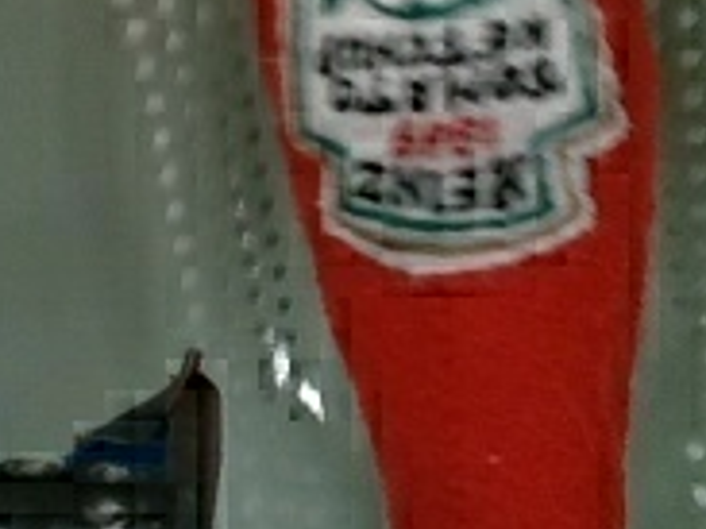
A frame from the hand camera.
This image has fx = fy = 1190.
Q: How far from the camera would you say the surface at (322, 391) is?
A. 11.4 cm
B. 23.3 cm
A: B. 23.3 cm
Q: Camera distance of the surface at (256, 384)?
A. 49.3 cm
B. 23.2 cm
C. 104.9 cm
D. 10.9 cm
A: B. 23.2 cm
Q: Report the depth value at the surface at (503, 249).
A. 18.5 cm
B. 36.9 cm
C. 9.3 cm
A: A. 18.5 cm
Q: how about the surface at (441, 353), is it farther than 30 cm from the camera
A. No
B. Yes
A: A. No
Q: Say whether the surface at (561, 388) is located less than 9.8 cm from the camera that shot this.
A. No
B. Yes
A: A. No
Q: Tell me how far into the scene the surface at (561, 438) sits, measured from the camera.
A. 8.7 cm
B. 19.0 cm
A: B. 19.0 cm
